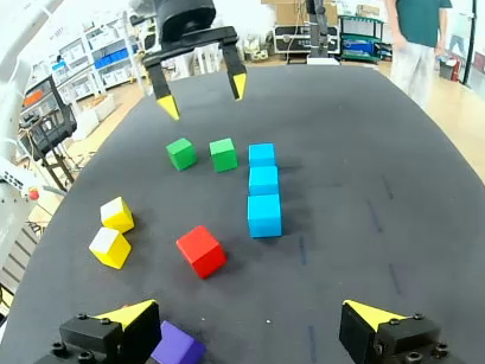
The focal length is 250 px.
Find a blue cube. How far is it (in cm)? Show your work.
Position in the image: (266, 224)
Edge pixels: (263, 196), (265, 236)
Span in the image = sqrt((265 - 263)^2 + (236 - 196)^2) = 40 px
Actual span ≈ 3.8 cm
Distance from the camera = focal length * actual span / span in the image = 250 * 3.8 / 40 = 23.8 cm
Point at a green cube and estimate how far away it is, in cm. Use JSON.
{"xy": [221, 148], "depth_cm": 31.0}
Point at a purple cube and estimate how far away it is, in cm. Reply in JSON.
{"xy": [178, 350], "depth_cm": 15.1}
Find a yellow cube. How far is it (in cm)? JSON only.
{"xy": [110, 248], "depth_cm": 22.0}
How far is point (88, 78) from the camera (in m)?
3.277
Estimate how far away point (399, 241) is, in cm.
22.3
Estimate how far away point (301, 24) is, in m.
2.709
